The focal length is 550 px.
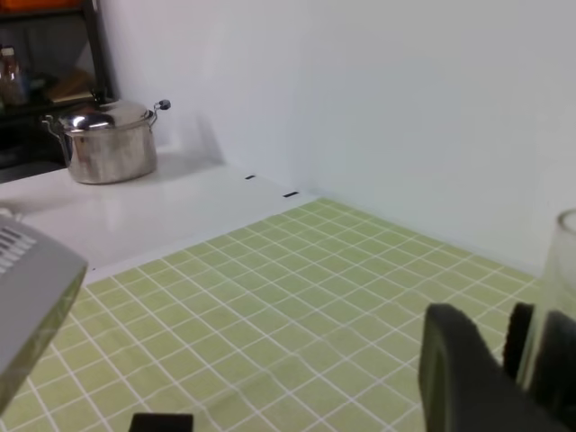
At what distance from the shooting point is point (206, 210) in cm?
103.2

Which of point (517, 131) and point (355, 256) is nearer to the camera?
point (517, 131)

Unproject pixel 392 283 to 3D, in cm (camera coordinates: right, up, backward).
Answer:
(15.1, -7.0, -72.5)

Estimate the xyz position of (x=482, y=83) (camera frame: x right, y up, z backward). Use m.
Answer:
(0.261, 0.189, -0.705)

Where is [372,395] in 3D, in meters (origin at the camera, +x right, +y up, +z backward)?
(0.091, -0.160, -0.535)

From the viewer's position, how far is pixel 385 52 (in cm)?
81.5

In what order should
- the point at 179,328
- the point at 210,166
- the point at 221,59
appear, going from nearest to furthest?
1. the point at 179,328
2. the point at 221,59
3. the point at 210,166

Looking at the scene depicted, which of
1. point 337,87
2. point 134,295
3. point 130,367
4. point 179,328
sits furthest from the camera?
point 337,87

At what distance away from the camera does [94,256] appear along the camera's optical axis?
2.869 ft

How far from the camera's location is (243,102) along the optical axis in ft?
3.792

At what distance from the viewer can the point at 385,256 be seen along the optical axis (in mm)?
800

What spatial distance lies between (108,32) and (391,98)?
109.2cm

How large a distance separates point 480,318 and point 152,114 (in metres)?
0.910

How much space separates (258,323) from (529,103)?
42.0cm

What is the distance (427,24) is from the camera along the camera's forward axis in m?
0.746

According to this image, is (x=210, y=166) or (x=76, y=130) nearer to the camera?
(x=76, y=130)

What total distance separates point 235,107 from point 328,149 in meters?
0.297

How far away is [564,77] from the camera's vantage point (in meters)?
0.623

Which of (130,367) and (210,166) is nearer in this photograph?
(130,367)

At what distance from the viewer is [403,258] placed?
31.02 inches

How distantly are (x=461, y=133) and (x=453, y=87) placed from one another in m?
0.063

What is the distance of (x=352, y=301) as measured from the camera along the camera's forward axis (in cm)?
69.3

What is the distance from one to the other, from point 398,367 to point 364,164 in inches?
17.03
